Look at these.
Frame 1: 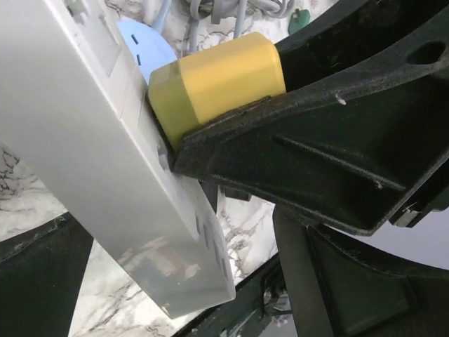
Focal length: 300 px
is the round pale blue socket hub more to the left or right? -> Left
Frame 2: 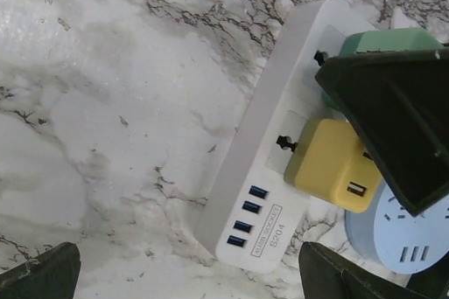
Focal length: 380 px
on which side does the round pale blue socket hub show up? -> Right
